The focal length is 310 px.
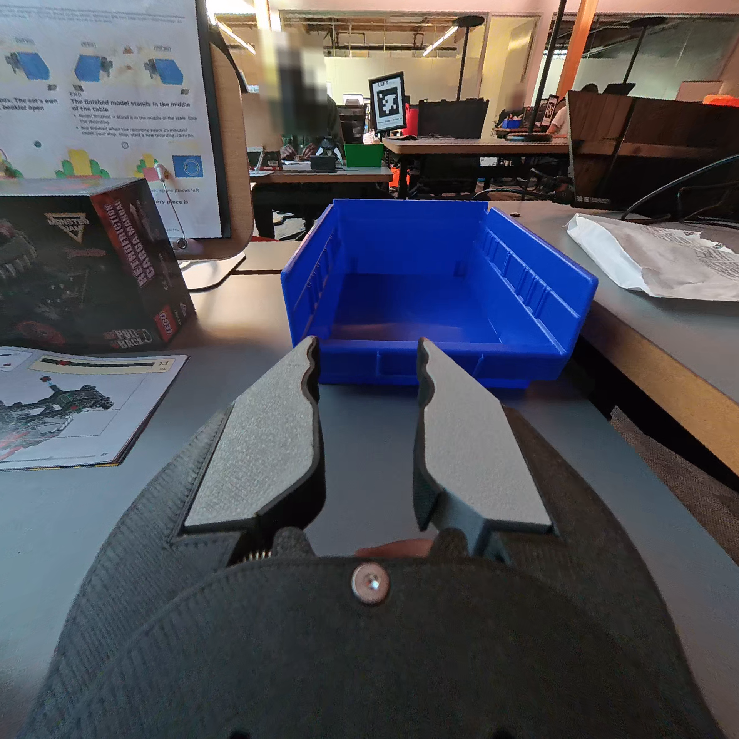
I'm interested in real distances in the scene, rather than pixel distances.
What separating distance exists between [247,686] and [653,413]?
0.972 ft

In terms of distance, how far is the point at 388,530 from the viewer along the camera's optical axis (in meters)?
0.176

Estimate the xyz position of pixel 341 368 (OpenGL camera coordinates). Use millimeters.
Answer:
(-22, 0, -243)

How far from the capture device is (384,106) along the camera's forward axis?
2251 millimetres

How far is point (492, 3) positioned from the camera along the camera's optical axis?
4.779 metres

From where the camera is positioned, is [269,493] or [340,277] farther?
[340,277]

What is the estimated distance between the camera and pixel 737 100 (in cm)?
319.5

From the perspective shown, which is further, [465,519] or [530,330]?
[530,330]

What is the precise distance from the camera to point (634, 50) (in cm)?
432.9

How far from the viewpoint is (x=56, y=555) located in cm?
16.5

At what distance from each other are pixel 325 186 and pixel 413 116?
131.7cm

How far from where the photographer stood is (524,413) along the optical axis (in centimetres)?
25.0

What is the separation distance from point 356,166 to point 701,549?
1939mm

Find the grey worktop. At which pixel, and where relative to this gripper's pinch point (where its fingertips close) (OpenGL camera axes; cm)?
(239, 320), offset (-15.3, 4.5, -21.5)

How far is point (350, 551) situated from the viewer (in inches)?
6.59

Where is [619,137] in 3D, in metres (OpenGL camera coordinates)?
(0.422, 0.392, -0.524)

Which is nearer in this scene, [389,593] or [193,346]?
[389,593]
